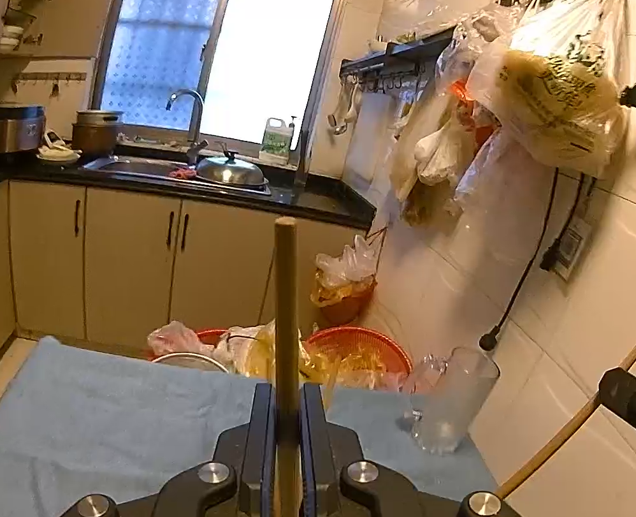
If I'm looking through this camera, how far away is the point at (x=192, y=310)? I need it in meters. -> About 1.5 meters.
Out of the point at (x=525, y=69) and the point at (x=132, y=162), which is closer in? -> The point at (x=525, y=69).
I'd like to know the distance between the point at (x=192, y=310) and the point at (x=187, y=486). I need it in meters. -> About 1.5 meters.
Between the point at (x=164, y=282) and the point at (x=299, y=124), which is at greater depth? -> The point at (x=299, y=124).
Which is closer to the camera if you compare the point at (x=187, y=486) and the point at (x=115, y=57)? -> The point at (x=187, y=486).
